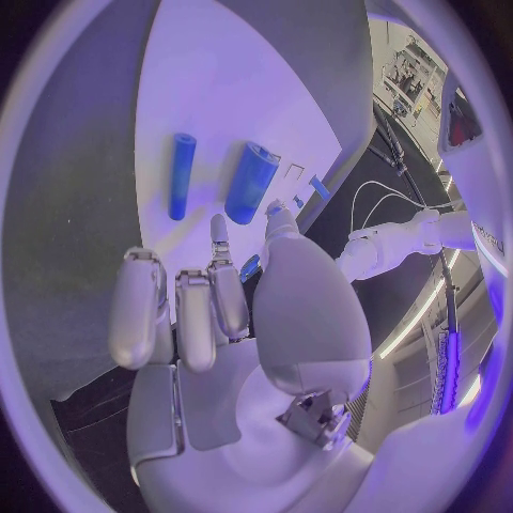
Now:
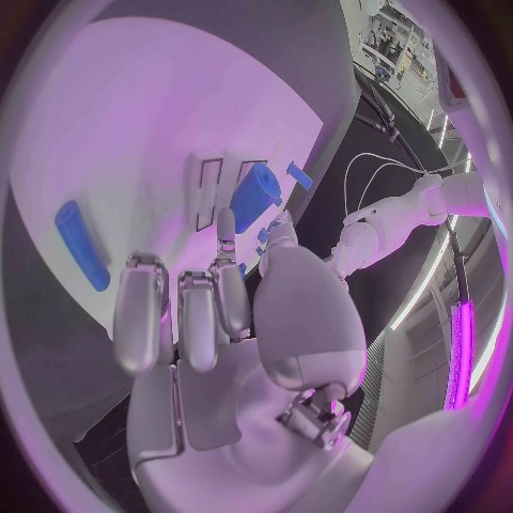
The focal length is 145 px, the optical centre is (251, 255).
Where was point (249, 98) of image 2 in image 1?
[301, 121]
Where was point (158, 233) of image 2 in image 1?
[224, 194]
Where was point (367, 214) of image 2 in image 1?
[369, 233]
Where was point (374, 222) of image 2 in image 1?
[375, 241]
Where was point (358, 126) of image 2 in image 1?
[370, 157]
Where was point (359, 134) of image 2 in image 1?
[370, 164]
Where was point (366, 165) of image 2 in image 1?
[373, 192]
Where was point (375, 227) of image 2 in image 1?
[375, 245]
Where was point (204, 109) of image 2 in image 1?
[278, 120]
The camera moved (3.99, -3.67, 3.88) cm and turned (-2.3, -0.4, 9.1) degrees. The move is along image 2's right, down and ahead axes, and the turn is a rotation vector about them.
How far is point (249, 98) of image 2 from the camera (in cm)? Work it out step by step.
Same point in image 1: (301, 121)
Lens distortion: too large to triangulate
Depth by eye ≈ 9.0 cm
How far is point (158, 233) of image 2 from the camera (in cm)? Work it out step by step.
Same point in image 1: (224, 194)
Lens distortion: too large to triangulate
Depth by eye ≈ 10.2 cm
